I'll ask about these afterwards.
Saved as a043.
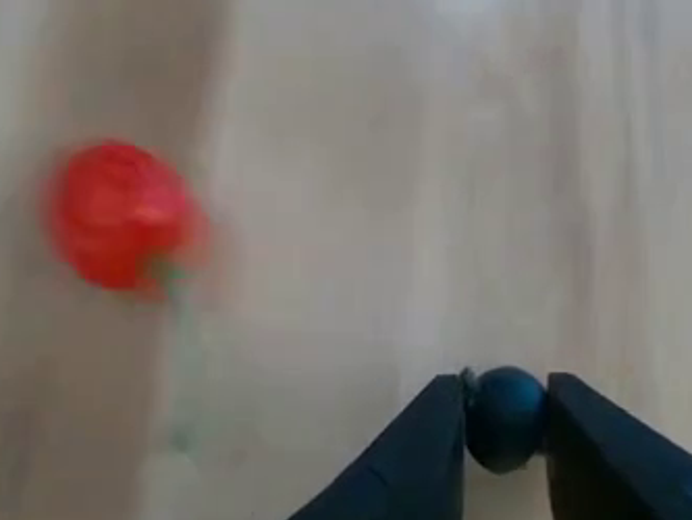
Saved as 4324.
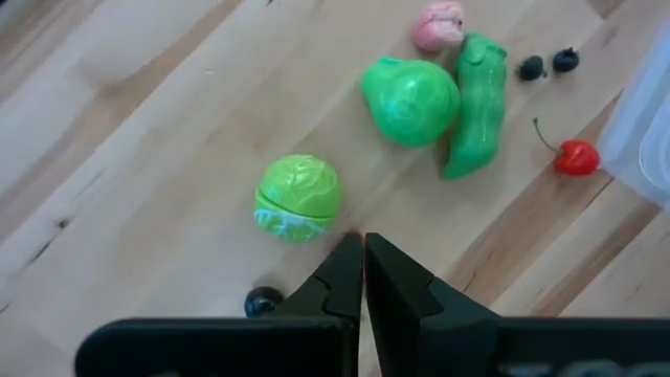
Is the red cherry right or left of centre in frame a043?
left
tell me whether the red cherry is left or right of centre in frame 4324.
right
